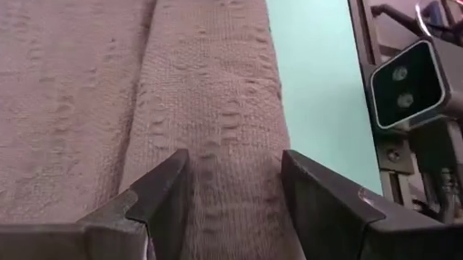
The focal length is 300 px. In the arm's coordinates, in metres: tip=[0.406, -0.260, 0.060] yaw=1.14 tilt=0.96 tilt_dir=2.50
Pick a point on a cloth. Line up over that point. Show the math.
Cloth: at (95, 62)
Where the gripper would land: (235, 165)
Gap right in the picture ≈ -0.065 m
Gap up in the picture ≈ 0.069 m
Picture right, in the arm's axes = (cos(yaw), sin(yaw)) = (cos(1.14), sin(1.14)) = (0.418, 0.909)
Picture up, in the arm's axes = (-sin(yaw), cos(yaw)) = (-0.909, 0.418)
Move = gap right * picture right + gap up * picture up = -0.065 * (0.418, 0.909) + 0.069 * (-0.909, 0.418) = (-0.090, -0.030) m
Target = tip + move = (0.406, -0.260) + (-0.090, -0.030) = (0.316, -0.290) m
Length of the move = sqrt((-0.090)^2 + (-0.030)^2) = 0.095 m
Lined up before moving (within 0.02 m)? 0.095 >= 0.02, so no
